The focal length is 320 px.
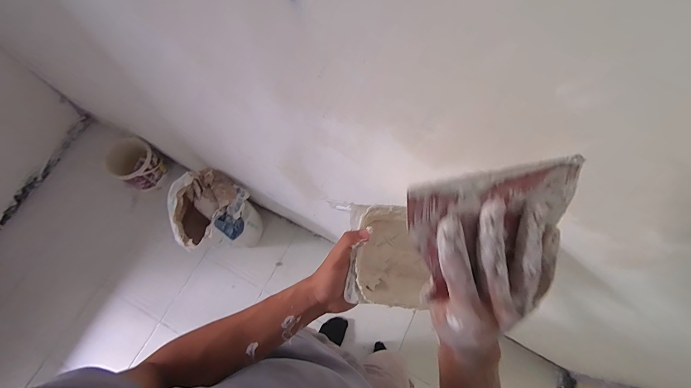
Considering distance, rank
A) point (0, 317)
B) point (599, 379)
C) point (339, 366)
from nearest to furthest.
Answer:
point (339, 366) → point (599, 379) → point (0, 317)

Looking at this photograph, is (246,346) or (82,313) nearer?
(246,346)

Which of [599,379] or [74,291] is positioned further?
[74,291]

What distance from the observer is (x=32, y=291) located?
144.6 centimetres

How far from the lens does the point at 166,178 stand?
4.947ft

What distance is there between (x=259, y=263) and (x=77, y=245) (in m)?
0.896

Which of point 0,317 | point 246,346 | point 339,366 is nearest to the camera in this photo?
point 246,346

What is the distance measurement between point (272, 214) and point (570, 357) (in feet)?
4.118

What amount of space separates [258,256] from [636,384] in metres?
1.296

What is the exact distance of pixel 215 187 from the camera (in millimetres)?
1148

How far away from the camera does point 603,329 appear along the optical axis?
101.4 cm

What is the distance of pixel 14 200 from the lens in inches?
54.53

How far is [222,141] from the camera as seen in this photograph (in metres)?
1.546

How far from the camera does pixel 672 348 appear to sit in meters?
0.841

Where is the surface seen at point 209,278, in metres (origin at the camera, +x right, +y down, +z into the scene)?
(-0.546, 0.342, 1.308)

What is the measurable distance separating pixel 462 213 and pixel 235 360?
34.0 cm

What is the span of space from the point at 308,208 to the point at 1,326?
4.863ft

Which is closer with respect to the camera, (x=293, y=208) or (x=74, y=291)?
(x=293, y=208)

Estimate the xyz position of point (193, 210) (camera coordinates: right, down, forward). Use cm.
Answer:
(-55.2, 6.2, 117.6)

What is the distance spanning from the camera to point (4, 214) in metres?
1.363

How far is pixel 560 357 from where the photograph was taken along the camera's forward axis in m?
1.161

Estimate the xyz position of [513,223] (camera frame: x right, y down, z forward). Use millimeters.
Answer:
(123, 21, 238)

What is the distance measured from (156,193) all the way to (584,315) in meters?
1.810
